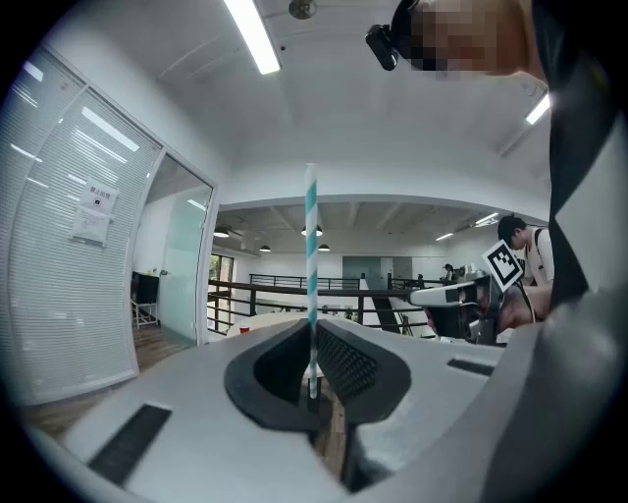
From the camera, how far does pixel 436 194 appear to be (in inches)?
62.96

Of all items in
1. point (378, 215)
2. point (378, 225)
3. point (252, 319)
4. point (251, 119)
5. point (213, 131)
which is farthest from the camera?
point (378, 225)

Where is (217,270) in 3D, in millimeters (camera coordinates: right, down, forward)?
(-4524, 962, 6175)

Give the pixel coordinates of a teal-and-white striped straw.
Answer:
(310, 246)

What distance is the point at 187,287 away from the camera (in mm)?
1664

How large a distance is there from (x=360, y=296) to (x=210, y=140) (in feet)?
9.580

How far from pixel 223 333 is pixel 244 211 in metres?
4.547

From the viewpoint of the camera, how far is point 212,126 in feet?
5.028

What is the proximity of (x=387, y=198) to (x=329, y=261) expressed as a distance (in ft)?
20.005

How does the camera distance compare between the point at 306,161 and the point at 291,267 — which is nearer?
the point at 306,161

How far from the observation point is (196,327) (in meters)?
1.569

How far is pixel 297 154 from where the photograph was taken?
1.996 m

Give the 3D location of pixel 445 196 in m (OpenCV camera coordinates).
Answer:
(1.807, -0.730, 1.572)

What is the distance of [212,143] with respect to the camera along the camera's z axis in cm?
163.8

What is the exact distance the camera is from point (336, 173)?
184.7 centimetres

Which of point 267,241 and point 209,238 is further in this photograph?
point 267,241

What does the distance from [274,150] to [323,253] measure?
20.054ft

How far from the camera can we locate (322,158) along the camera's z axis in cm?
192.1
